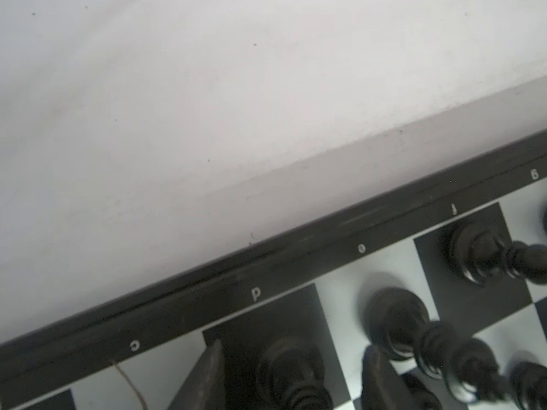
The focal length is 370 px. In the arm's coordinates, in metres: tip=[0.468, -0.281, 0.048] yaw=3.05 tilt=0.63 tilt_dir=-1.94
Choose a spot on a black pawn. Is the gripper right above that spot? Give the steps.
Black pawn: pixel (543, 402)
Going straight down, the gripper lands at: (290, 372)
Gap right in the picture ≈ 0.083 m
Gap up in the picture ≈ -0.017 m
Picture right, in the arm's axes = (cos(yaw), sin(yaw)) = (cos(3.05), sin(3.05)) = (-0.996, 0.091)
Picture up, in the arm's axes = (-sin(yaw), cos(yaw)) = (-0.091, -0.996)
Move = gap right · picture right + gap up · picture up = 0.083 · (-0.996, 0.091) + (-0.017) · (-0.091, -0.996) = (-0.081, 0.024) m
Target = tip + move = (0.468, -0.281) + (-0.081, 0.024) = (0.387, -0.257) m
Distance to move = √((-0.081)² + 0.024²) = 0.084 m
Lined up (within 0.02 m)? 0.084 ≥ 0.02, so no
